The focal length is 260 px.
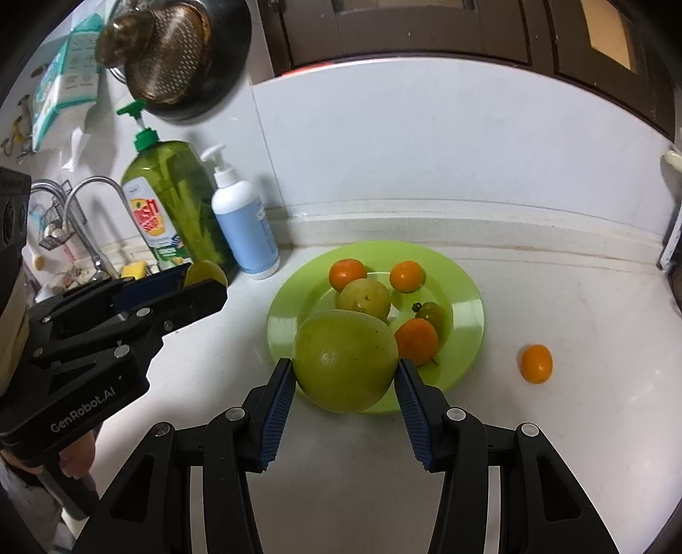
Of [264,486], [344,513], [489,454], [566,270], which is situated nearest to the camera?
[489,454]

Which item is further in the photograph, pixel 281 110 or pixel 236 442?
pixel 281 110

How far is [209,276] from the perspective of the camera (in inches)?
5.14

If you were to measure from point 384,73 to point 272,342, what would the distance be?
311 millimetres

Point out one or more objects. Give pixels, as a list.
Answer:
- sink tap (85, 238)

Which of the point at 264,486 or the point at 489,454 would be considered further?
the point at 264,486

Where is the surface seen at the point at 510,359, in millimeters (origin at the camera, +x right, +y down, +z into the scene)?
(157, 62, 207)

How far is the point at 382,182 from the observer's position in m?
0.312

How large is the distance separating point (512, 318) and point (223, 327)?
1.089 ft

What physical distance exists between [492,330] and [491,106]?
251 mm

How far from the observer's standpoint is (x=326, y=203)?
350mm

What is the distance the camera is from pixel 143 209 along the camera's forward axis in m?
0.240

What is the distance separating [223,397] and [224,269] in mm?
183

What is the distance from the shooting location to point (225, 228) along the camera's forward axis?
11.35 inches

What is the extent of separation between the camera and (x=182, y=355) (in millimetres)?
273

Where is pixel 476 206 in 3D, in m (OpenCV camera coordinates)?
(0.173, -0.114, 0.301)

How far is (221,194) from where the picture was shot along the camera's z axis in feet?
0.876

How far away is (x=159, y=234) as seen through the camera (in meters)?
0.265
